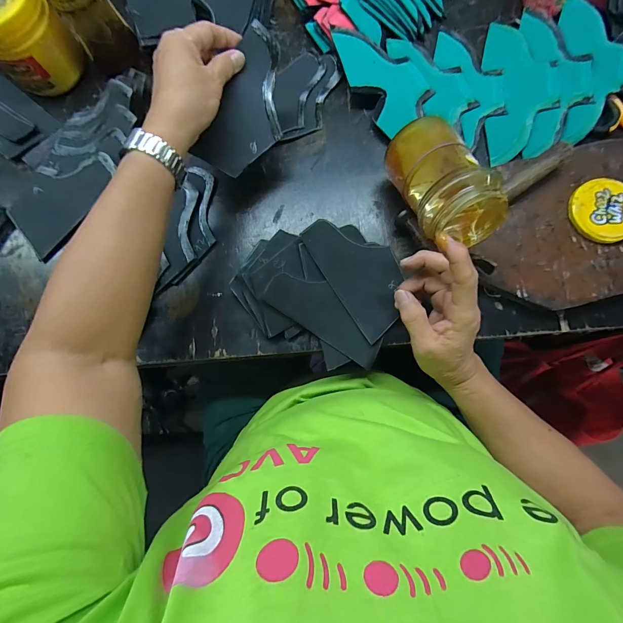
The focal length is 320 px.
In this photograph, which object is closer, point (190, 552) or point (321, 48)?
point (190, 552)

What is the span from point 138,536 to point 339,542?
4.95 inches

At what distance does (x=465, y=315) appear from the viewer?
0.933ft

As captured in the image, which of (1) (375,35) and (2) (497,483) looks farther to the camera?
(1) (375,35)

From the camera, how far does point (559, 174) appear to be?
367mm

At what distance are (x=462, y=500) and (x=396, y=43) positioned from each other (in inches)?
20.07

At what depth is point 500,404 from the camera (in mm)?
321

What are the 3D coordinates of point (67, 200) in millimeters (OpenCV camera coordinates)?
(-299, -135, 395)

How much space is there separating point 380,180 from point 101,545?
41.7cm

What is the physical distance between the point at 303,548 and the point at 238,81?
0.410m

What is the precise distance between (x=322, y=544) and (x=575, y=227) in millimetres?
403

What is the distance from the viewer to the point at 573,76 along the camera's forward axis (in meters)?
0.389

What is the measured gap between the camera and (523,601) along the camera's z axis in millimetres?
153

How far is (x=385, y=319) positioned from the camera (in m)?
0.363

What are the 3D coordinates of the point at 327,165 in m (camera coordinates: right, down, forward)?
(0.021, -0.184, 0.407)

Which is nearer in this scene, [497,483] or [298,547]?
[298,547]

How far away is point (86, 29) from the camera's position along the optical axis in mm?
380

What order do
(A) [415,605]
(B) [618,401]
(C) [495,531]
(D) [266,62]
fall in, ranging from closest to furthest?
(A) [415,605] → (C) [495,531] → (D) [266,62] → (B) [618,401]

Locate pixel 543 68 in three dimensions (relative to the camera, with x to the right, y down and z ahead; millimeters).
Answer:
(284, -298, 396)

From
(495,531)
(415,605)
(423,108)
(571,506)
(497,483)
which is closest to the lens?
(415,605)

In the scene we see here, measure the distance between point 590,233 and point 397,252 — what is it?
0.666 feet

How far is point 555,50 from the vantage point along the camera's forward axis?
1.301 ft

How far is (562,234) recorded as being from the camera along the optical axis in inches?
14.15
